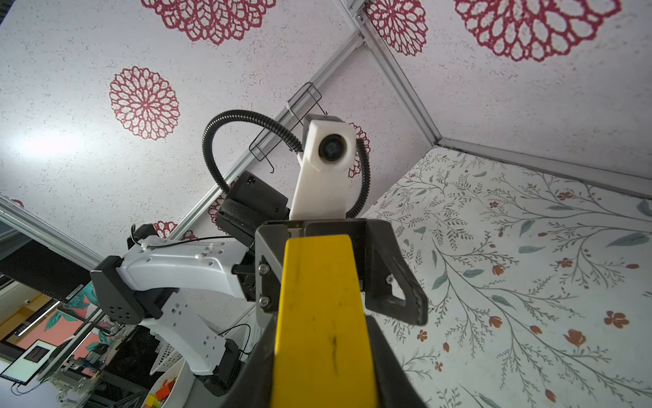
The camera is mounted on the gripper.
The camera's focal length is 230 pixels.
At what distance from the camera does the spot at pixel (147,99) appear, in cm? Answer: About 60.8 centimeters
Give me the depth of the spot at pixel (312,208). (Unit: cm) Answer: About 19.2 centimeters
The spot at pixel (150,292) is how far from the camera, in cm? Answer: About 37.8 centimeters
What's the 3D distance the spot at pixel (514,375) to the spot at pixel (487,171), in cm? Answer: About 35.0 centimeters
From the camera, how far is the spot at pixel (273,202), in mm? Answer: About 251 millimeters
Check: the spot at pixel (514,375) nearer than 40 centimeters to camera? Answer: Yes
